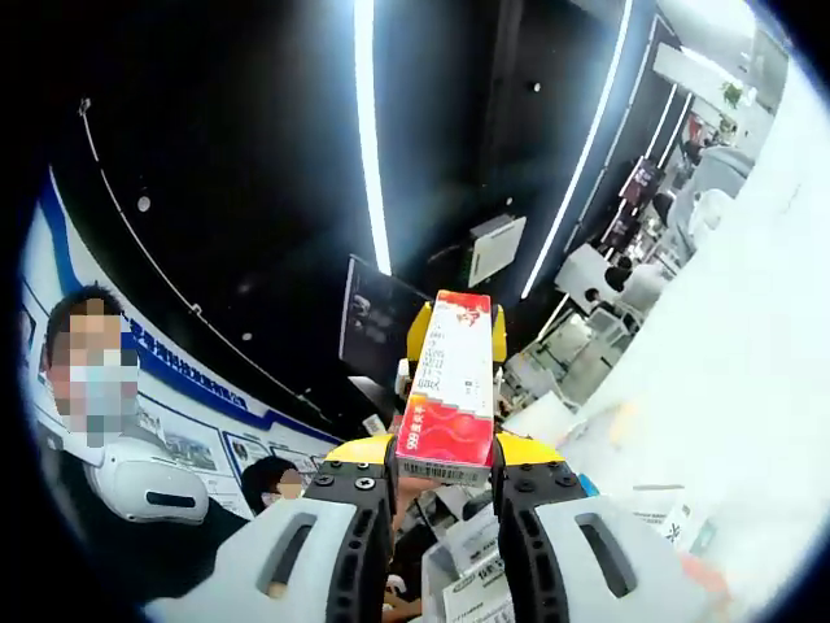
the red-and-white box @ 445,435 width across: 1.6 inches
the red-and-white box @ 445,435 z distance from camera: 4.2 inches
